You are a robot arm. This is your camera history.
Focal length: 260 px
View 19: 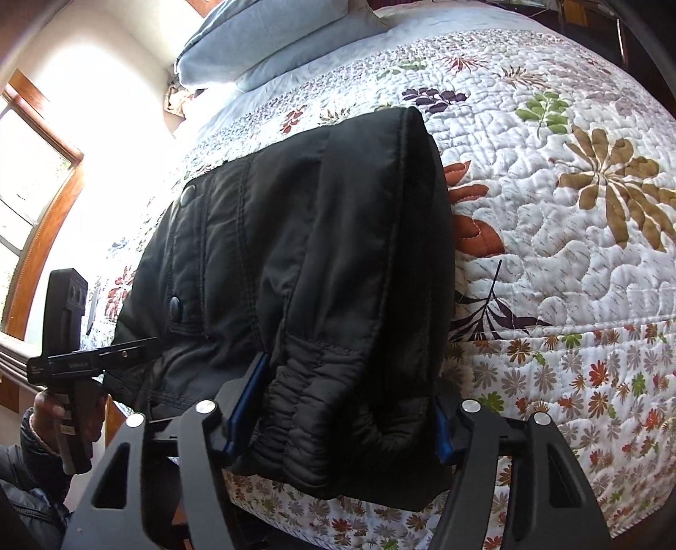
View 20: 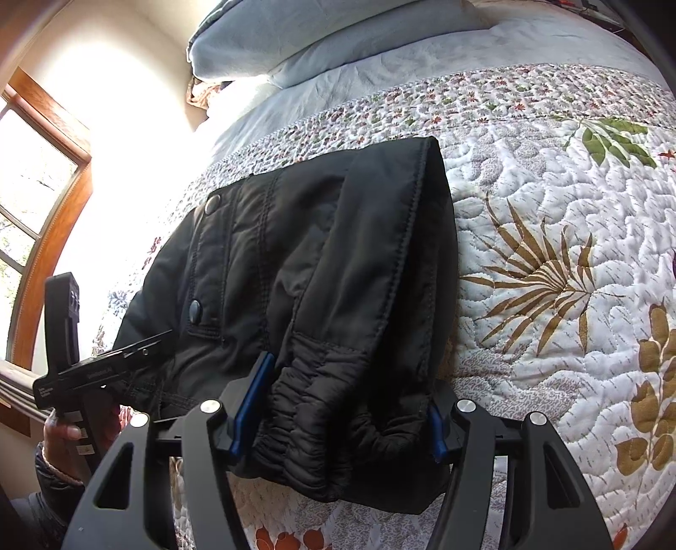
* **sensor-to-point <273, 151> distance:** 15.5 inches.
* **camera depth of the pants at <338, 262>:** 3.4 inches.
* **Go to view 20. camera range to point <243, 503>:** 5.6 inches.
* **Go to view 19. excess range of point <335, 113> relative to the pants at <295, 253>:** 8.0 inches.
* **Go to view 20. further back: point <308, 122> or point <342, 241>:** Point <308, 122>.
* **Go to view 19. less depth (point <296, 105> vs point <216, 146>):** Point <296, 105>.
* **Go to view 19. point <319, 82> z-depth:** 17.5 inches.
